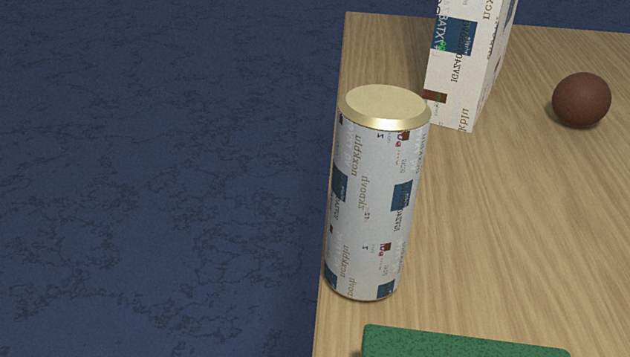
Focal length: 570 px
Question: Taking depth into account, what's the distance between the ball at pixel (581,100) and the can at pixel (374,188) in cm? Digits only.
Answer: 34.9

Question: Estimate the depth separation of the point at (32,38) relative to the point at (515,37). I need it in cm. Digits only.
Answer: 162.7

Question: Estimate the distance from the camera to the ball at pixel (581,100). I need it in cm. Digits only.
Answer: 56.8

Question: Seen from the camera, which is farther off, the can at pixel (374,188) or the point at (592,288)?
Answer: point at (592,288)

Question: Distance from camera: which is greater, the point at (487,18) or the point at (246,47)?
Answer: point at (246,47)

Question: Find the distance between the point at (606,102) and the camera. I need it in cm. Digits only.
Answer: 57.0

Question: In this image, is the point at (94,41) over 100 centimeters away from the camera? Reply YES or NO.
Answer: YES

